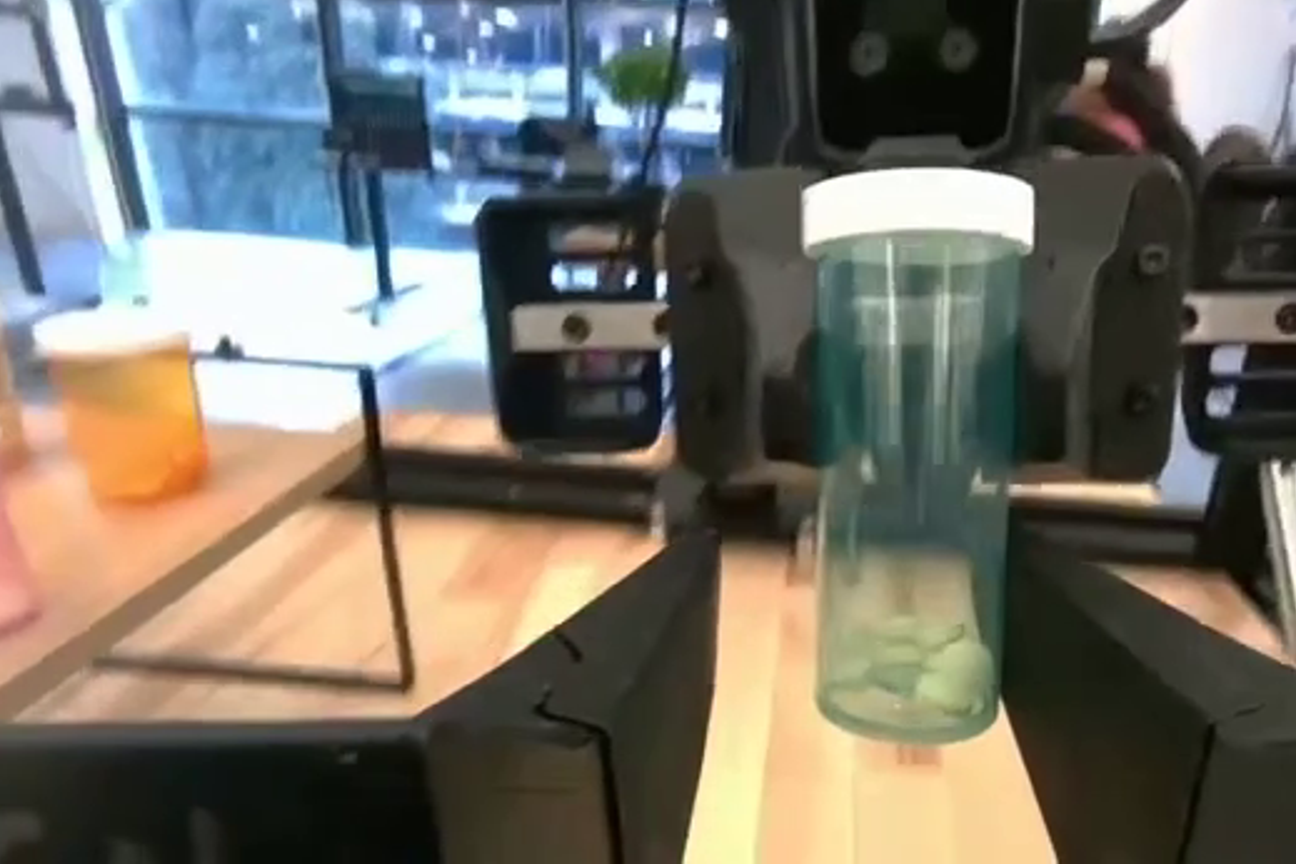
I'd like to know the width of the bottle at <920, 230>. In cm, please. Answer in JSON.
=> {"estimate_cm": 2}
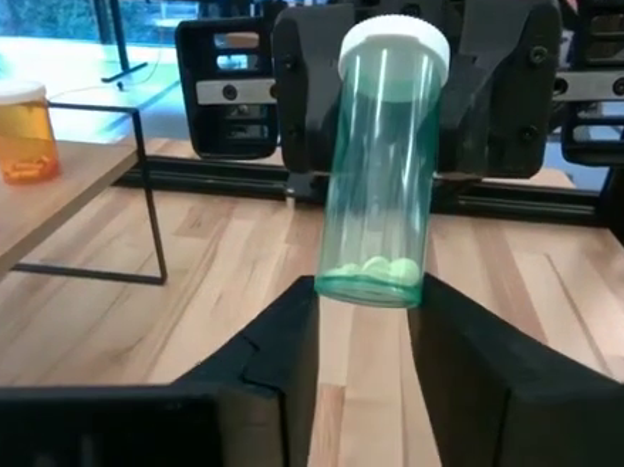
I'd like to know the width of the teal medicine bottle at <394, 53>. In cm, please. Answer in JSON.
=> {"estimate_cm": 2}
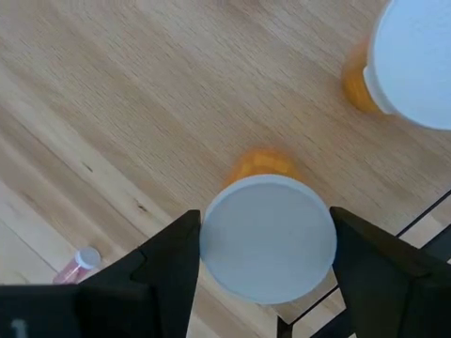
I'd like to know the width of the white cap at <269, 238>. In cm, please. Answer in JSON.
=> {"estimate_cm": 4}
